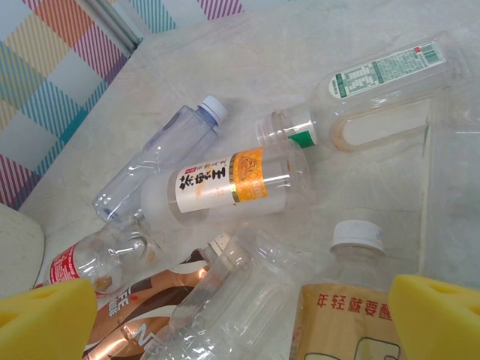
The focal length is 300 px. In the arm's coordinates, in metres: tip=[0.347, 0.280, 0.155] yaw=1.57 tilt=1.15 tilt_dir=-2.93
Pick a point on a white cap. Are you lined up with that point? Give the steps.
White cap: at (361, 232)
Spot straight below the gripper: (309, 332)
Gap right in the picture ≈ 0.037 m
Gap up in the picture ≈ 0.054 m
Picture right, in the arm's axes = (cos(yaw), sin(yaw)) = (cos(1.57), sin(1.57)) = (0.001, 1.000)
Picture up, in the arm's axes = (-sin(yaw), cos(yaw)) = (-1.000, 0.001)
Move = gap right * picture right + gap up * picture up = 0.037 * (0.001, 1.000) + 0.054 * (-1.000, 0.001) = (-0.054, 0.037) m
New position = tip + move = (0.347, 0.280) + (-0.054, 0.037) = (0.293, 0.317) m
Distance to move = sqrt((-0.054)^2 + 0.037^2) = 0.065 m
Lined up (within 0.02 m)? 0.065 >= 0.02, so no
